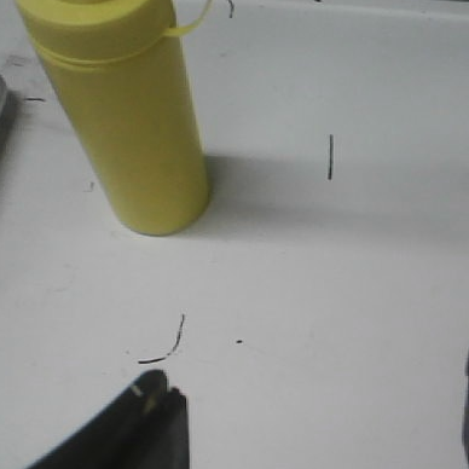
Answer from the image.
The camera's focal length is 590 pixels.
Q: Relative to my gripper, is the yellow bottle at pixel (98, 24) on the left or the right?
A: I'm going with left.
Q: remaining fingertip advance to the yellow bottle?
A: Approx. 14.7cm.
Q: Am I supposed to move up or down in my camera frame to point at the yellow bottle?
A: Needs to go up.
